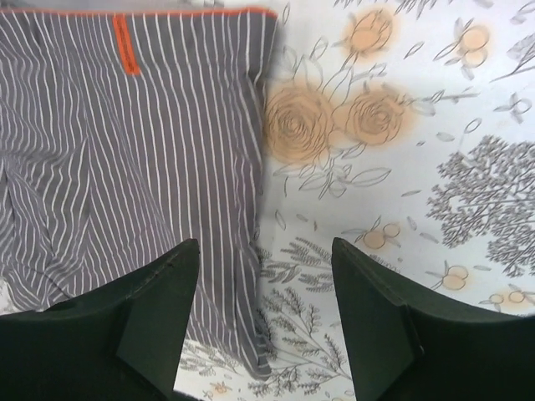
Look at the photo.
The along-axis distance from the fingertips to the underwear seen at (167, 150) works out to 8 cm.
The TCP must translate sideways to align with the underwear seen at (167, 150), by 6 cm to the left.
